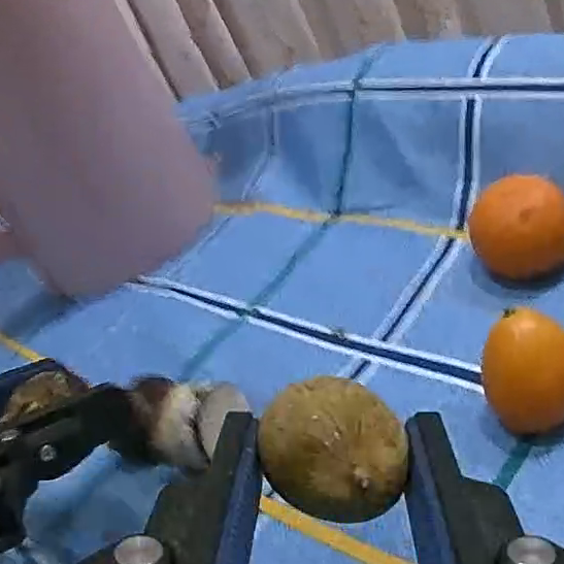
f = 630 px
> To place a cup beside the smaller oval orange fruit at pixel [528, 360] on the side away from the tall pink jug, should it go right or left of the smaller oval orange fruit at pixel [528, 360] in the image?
Right.
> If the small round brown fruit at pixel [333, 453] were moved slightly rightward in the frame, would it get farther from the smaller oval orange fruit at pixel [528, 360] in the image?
No.
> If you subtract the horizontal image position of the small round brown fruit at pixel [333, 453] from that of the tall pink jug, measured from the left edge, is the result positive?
No.
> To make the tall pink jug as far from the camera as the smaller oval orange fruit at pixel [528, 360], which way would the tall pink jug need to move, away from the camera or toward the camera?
Toward the camera.
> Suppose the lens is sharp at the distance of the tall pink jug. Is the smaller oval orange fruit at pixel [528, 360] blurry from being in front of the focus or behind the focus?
In front of the focus.
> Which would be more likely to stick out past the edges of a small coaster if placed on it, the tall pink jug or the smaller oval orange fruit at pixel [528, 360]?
The tall pink jug.
